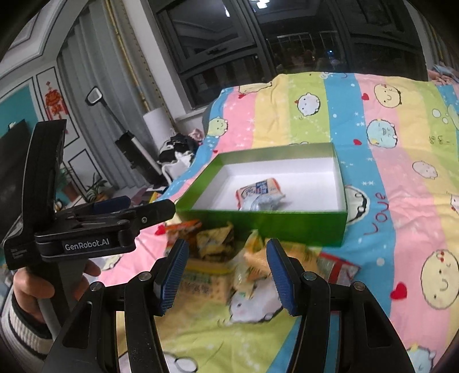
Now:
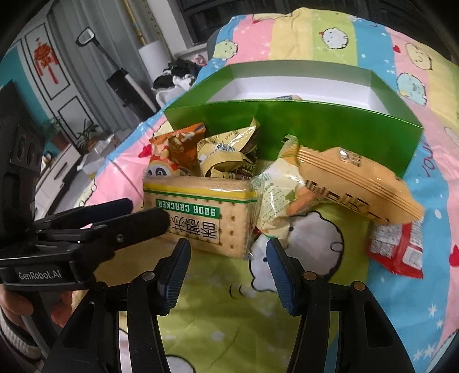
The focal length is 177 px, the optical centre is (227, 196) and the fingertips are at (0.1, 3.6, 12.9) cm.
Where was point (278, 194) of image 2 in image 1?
[244, 269]
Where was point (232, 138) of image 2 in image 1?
[217, 234]
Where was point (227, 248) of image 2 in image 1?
[215, 299]
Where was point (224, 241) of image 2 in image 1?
[214, 295]
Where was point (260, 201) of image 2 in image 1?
[233, 273]
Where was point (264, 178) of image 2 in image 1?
[236, 261]
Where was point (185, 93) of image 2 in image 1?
[186, 184]
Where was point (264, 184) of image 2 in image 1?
[236, 264]
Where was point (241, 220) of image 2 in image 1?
[222, 285]
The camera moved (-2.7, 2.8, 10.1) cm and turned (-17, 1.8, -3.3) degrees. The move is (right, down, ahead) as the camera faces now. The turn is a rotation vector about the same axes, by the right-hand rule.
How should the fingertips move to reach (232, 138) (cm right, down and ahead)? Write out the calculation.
Match in image 1: (217, 234)
Lens distortion: small
Corrected for the turn = (217, 234) rotated by (17, -1.8, 3.3) degrees = (211, 180)
Disparity in y = 180 - 138 = 42 px
Pixels from centre = 180 - 196 = -16 px
Depth = (focal length × move down - pixels from centre × move ahead) / disparity = (177 × 2.8 - (-16) × 10.1) / 42 = (495.6 - (-161.6)) / 42 = 657.2 / 42 = 15.6 cm
Right of the camera ≈ 0.4 cm
Down from the camera ≈ -5.3 cm
Offset = (right, down, depth) - fingertips = (0.4, -5.3, 15.6) - (0.1, 3.6, 12.9) = (0.3, -8.9, 2.7) cm
If I closed now, would that point be between the fingertips? no
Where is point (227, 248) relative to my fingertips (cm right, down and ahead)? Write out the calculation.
Match in image 1: (215, 299)
Lens distortion: too large to triangulate
Depth ≈ 13.0 cm
Right of the camera = (x - centre x) × depth / focal length = (227 - 227) × 13.0 / 177 = 0.0 cm
Down from the camera = (y - centre y) × depth / focal length = (248 - 196) × 13.0 / 177 = 3.8 cm
Offset = (right, down, depth) - fingertips = (0.0, 3.8, 13.0) - (0.1, 3.6, 12.9) = (-0.1, 0.2, 0.1) cm
If I closed now, would that point be between the fingertips? yes
